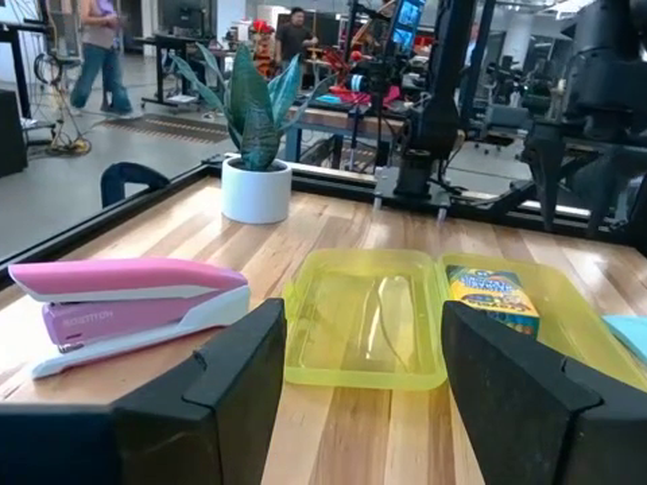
1. For the log: distance between the spot at column 66, row 341 and the spot at column 148, row 307 in metres? Number only.
0.058
2. What's the camera depth reading for the spot at column 148, row 307 in metres? Number only.
0.333
3. Depth-wise, how much farther is the spot at column 151, row 154 than the spot at column 533, row 243 in metres? Number only.
2.843
4. Would the spot at column 66, row 341 be more than 0.2 metres from the camera in this shot?
Yes.
5. Is the spot at column 336, row 201 or the spot at column 205, row 299 the nearer one?
spot at column 205, row 299
6. What's the range from the camera to the spot at column 609, row 62 in metres? Number only.
0.354
